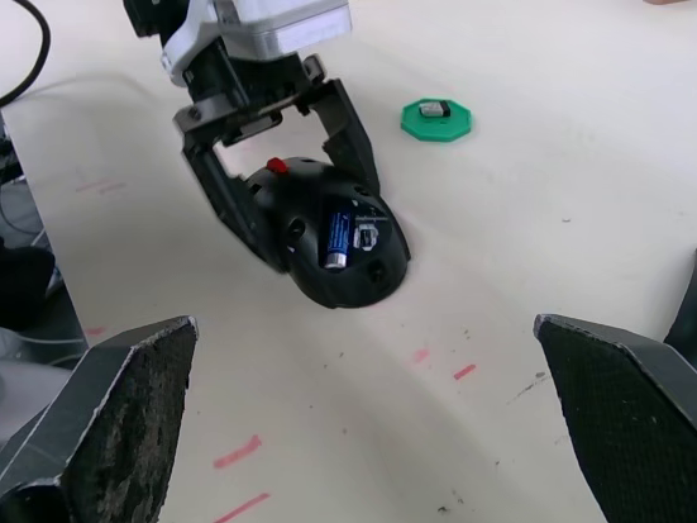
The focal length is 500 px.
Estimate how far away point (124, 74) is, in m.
0.40
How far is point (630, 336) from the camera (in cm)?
8.0
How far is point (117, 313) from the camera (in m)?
0.25
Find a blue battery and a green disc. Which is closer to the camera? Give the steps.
Blue battery: pixel (339, 218), depth ≈ 23.6 cm
Green disc: pixel (424, 127), depth ≈ 31.5 cm
Compare the depths: 23.6 < 31.5
Closer to the camera: blue battery
